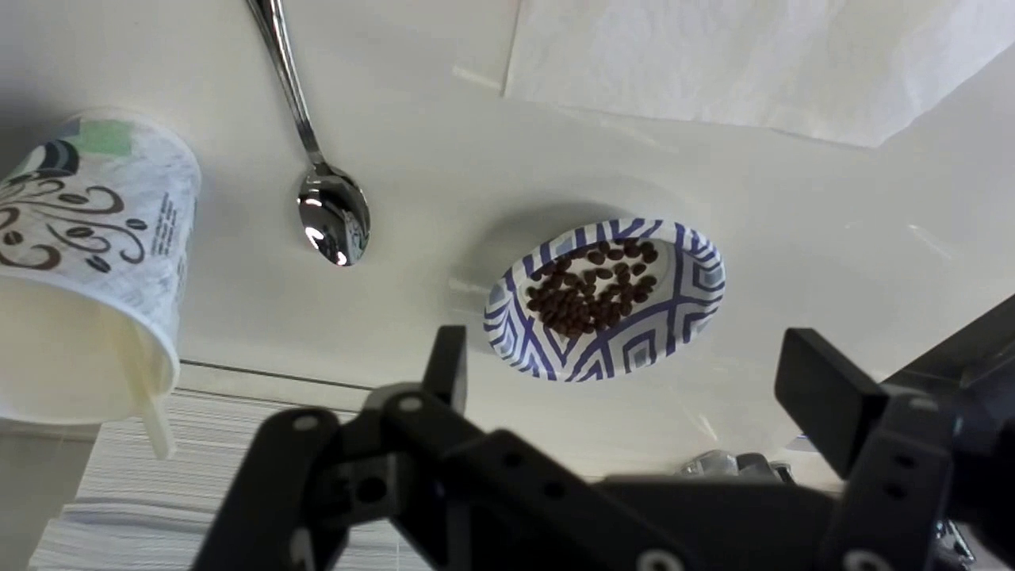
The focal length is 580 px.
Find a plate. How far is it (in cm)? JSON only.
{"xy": [604, 354], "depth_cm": 40.9}
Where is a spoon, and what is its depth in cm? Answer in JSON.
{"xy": [329, 199], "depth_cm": 29.0}
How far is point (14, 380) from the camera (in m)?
0.222
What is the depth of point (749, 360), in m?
0.490
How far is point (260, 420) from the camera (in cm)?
42.3
